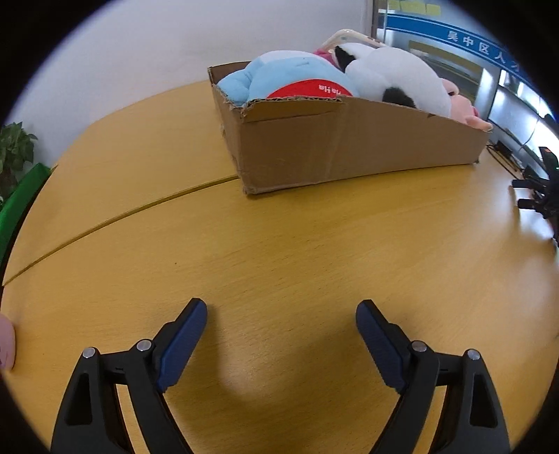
Prompt: From the camera's point of view, is the spot at pixel (293, 346) more than 20cm away? True or false?
Response: false

Prompt: please estimate depth for the spot at pixel (319, 200)
Response: 18.3cm

Prompt: What's the z-distance of the spot at pixel (174, 328) from the camera?
Response: 8.3cm

Prompt: The spot at pixel (212, 378) — depth?
Response: 9.9cm

Prompt: How much distance separates the camera from the spot at pixel (316, 249)?
Response: 15.2cm

Prompt: How far away does the spot at pixel (120, 258) sit from the point where this was shot?
Response: 14.4cm

